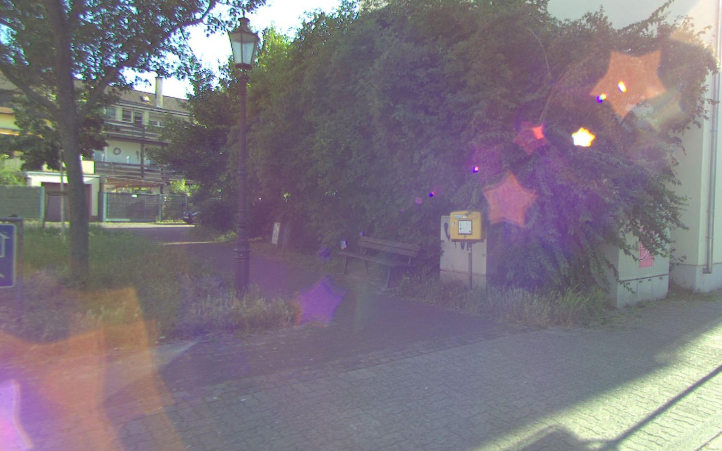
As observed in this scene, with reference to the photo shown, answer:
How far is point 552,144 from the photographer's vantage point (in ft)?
25.2

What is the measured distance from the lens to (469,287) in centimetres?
873

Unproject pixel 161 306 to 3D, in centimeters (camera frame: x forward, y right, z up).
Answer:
(613, -243, -95)

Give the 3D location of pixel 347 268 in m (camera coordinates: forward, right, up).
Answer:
(11.31, -0.30, -0.95)

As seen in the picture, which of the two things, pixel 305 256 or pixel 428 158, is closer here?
pixel 428 158

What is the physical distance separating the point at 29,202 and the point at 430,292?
24614 mm

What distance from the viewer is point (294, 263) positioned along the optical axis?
12.0 metres

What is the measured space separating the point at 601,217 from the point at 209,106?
14.4m

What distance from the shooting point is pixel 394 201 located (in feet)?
32.3

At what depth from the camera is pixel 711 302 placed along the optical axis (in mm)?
8582

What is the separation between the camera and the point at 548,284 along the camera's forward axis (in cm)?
716

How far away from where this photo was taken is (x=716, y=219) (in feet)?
30.4

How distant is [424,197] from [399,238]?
1.29 meters

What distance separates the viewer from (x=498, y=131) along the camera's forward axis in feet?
24.8

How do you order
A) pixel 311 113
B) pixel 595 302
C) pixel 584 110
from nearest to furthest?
pixel 595 302 → pixel 584 110 → pixel 311 113

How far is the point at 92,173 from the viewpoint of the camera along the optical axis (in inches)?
1106

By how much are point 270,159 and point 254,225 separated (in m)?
3.95

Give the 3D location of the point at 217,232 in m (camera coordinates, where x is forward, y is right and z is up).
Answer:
(17.90, -5.13, -0.25)

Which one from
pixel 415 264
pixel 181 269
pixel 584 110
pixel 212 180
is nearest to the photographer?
pixel 584 110

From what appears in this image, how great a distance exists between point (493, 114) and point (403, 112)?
1570 mm

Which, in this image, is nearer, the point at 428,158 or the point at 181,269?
the point at 428,158

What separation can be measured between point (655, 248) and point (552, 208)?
1584mm

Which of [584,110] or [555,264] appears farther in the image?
[584,110]
